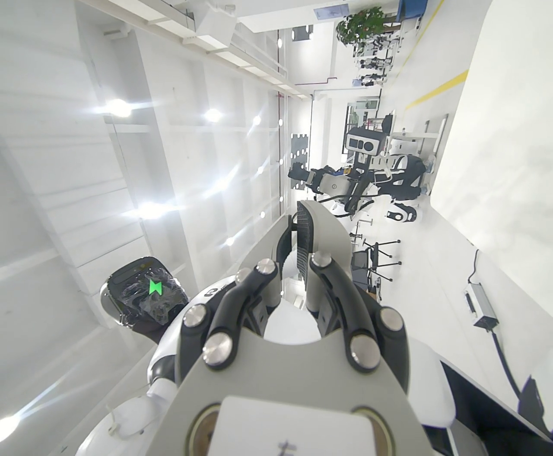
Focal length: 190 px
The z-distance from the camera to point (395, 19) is 4.14 metres.
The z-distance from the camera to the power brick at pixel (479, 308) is 1.24 metres.
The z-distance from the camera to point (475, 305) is 1.30 metres.
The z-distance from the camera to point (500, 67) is 0.43 metres.
